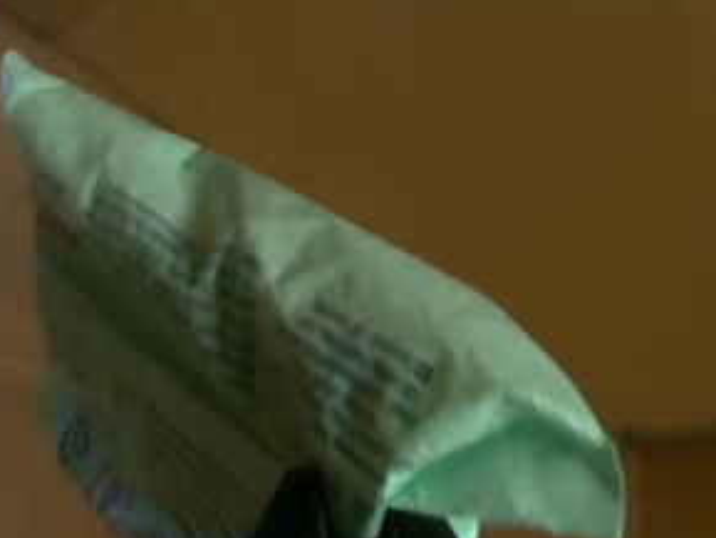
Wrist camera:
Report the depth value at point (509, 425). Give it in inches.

3.6 in

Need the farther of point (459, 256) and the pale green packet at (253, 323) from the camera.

Point (459, 256)

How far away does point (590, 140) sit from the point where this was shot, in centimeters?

40.0 cm

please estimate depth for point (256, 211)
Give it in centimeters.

10.5 cm

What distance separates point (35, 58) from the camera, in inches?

15.0 in

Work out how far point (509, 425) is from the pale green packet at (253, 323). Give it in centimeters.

3.2 cm

